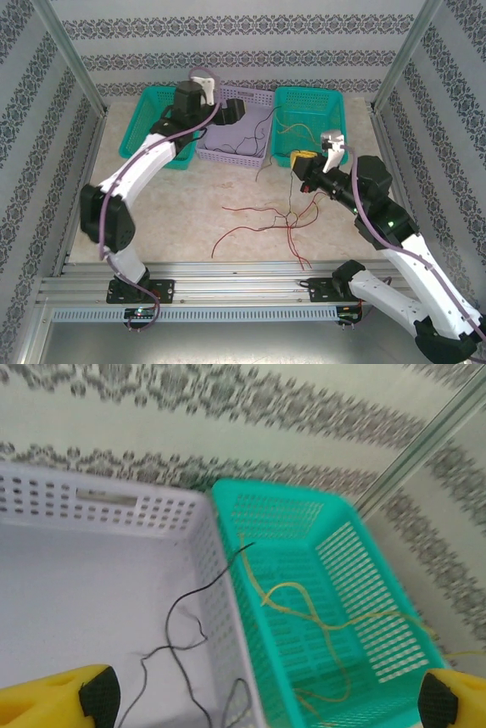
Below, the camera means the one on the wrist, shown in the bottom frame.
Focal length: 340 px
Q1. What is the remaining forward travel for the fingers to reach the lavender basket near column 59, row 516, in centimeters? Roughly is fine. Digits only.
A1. 31

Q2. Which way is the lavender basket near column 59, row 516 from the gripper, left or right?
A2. left

